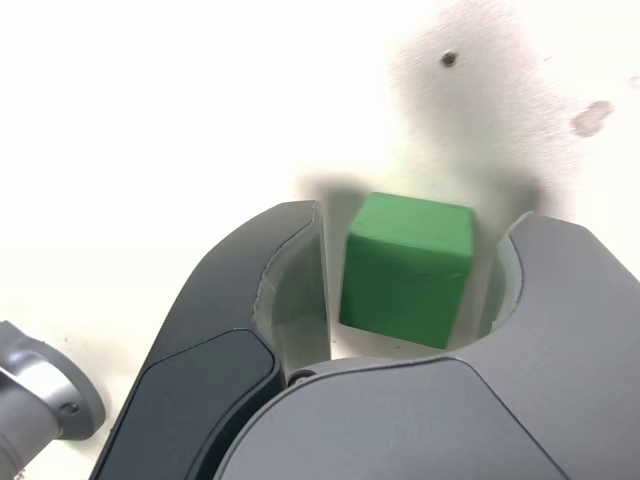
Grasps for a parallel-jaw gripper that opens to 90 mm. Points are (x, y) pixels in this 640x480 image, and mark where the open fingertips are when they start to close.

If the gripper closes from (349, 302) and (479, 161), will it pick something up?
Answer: Yes

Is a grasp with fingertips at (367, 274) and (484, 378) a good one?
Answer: No

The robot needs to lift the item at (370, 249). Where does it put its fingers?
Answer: [[333, 234], [491, 265]]

